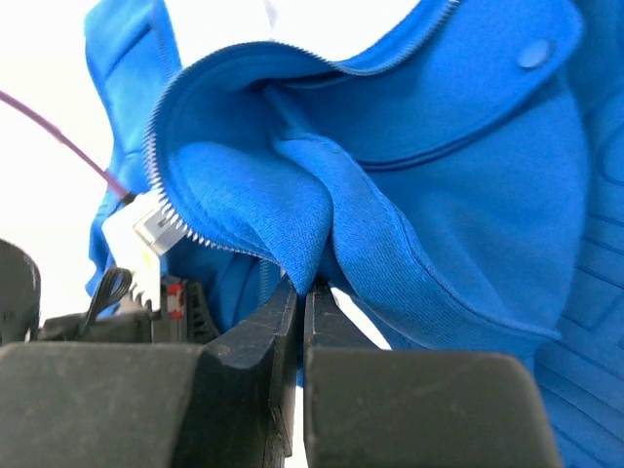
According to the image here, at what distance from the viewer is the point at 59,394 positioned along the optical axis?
0.033 meters

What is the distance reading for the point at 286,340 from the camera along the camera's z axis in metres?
0.085

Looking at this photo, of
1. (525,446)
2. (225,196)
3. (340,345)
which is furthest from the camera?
(225,196)

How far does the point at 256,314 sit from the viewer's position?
0.102m

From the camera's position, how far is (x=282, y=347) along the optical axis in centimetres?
8.2

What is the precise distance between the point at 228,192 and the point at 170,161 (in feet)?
0.086

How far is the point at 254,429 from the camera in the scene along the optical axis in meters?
0.062

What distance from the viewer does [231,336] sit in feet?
0.286

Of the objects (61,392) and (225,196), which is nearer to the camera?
(61,392)

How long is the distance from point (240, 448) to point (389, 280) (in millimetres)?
75

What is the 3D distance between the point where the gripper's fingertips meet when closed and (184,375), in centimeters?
11.4

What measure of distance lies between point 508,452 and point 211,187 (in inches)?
4.98

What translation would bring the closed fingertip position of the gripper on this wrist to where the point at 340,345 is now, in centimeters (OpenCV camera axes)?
(1.1, 0.3, -6.9)

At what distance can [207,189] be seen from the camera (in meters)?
0.139

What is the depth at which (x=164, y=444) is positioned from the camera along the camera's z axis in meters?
0.032

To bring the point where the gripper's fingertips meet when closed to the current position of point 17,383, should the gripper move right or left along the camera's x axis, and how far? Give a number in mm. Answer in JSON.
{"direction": "left", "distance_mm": 20}

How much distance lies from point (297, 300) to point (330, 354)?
80mm

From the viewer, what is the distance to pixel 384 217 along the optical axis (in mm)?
127

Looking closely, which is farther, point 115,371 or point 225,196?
point 225,196

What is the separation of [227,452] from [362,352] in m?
0.028

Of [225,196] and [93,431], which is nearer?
[93,431]

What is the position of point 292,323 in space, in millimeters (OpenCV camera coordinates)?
(-6, 21, 99)

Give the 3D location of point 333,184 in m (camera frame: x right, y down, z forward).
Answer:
(0.006, -0.020, 0.136)

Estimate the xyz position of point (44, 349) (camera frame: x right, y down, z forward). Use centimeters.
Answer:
(-2.5, 1.0, 3.6)

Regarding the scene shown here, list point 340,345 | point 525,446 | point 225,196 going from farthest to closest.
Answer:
point 225,196 > point 340,345 > point 525,446
